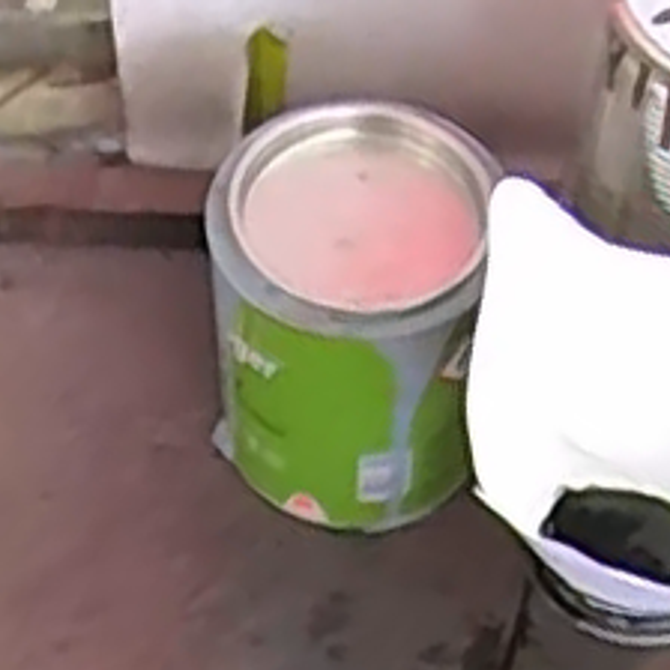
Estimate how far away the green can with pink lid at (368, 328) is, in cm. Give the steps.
Edges: (352, 100), (352, 531)
Actual size ≈ 16.6 cm
Apparent size = 531 - 100 = 431 px
Focal length ≈ 1710 px
Depth = focal length · actual size / apparent size = 1710 · 16.6 / 431 = 65.9 cm
